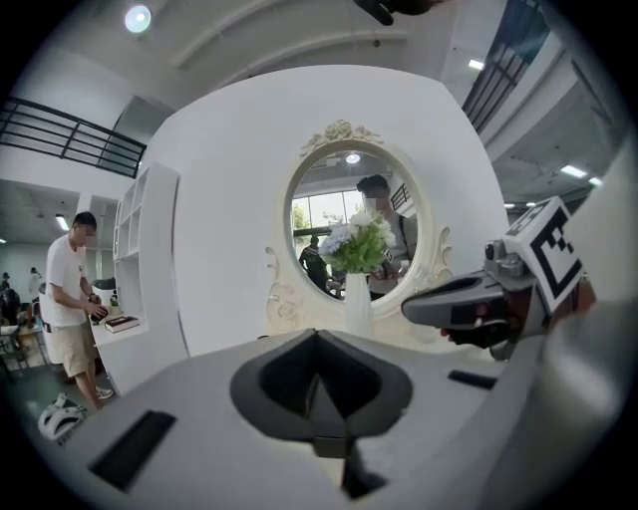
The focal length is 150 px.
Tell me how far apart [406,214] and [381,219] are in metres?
0.191

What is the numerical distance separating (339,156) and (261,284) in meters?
0.570

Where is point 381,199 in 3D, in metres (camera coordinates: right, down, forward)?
(0.226, -0.196, 0.487)

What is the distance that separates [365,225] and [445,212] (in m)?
0.328

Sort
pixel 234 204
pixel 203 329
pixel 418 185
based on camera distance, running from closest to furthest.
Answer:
pixel 418 185, pixel 234 204, pixel 203 329

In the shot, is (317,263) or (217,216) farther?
(217,216)

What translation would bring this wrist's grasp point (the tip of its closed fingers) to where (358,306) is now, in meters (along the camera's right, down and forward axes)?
(0.098, 0.077, 0.257)

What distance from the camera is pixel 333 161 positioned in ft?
1.722

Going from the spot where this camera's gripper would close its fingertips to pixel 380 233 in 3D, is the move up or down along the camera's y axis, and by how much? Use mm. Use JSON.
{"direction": "up", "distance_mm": 107}

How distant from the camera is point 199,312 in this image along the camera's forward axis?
0.745 meters

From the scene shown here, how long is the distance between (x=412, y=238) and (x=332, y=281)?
1.008 ft

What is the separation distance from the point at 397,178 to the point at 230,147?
82.4 cm

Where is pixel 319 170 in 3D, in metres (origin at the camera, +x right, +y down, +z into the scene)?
(0.010, -0.328, 0.536)

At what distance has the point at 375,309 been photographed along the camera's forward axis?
1.416 ft

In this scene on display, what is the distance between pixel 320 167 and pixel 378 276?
459 mm

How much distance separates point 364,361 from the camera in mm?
62

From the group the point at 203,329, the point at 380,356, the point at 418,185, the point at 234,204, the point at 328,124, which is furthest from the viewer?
the point at 203,329

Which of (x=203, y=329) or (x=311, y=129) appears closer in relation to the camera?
(x=311, y=129)

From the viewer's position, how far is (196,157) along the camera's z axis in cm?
77.5

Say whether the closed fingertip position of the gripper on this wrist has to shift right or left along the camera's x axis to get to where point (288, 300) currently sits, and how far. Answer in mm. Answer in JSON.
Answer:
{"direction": "left", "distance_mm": 105}

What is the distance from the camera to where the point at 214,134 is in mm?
717

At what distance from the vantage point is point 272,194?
0.525m

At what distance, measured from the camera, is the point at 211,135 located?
730mm

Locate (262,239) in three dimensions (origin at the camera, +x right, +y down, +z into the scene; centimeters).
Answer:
(-19.9, -5.9, 53.4)

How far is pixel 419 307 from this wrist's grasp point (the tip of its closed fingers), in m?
0.090

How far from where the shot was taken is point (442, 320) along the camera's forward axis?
0.104 m
